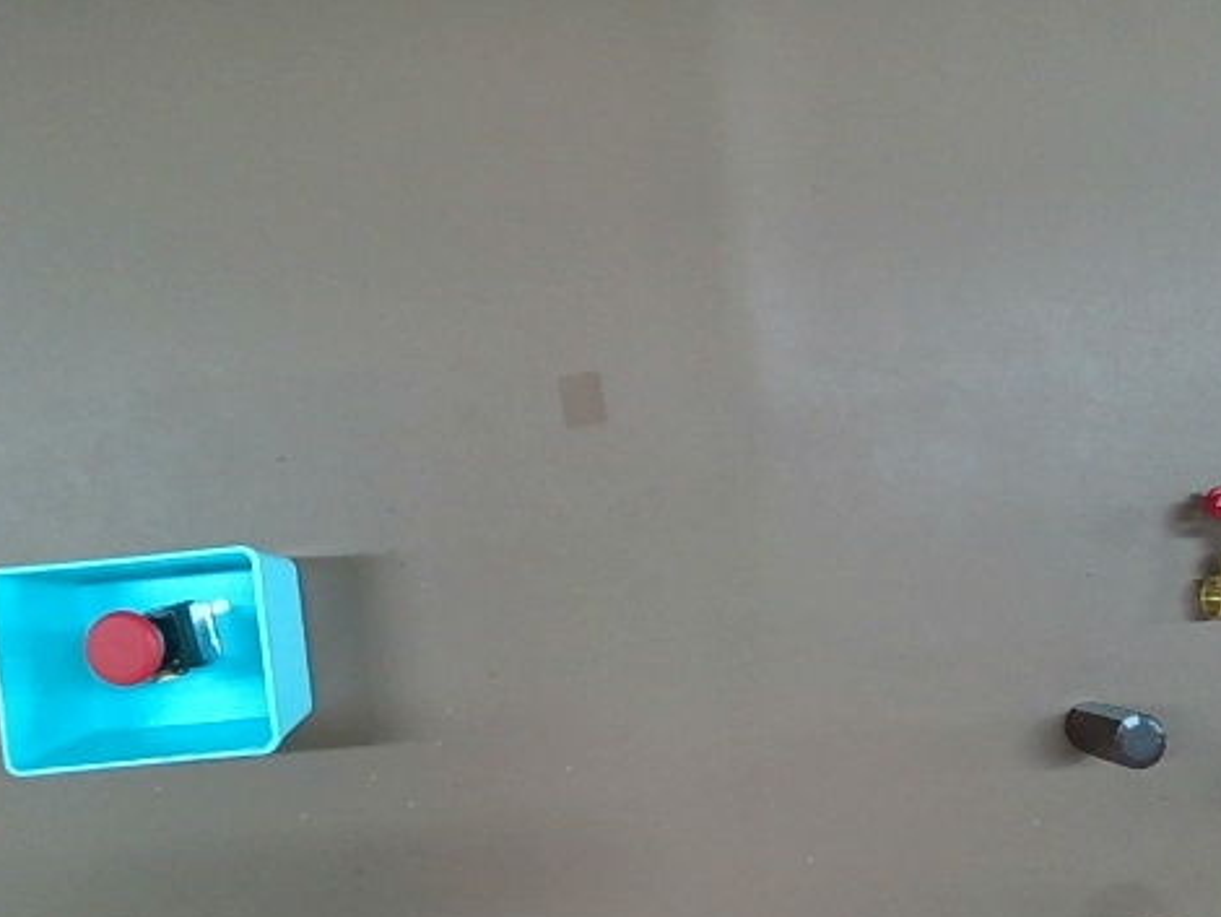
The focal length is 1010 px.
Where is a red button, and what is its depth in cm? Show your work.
Pixel: (125, 642)
Edge pixels: (87, 648), (164, 648)
Size in pixels = 164 - 87 = 77 px
Real size ~ 3.9 cm
Distance = focal length * real size / size in pixels = 1010 * 3.9 / 77 = 51.2 cm
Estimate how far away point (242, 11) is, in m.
0.564
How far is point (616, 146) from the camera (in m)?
0.569
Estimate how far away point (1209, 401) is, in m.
0.579
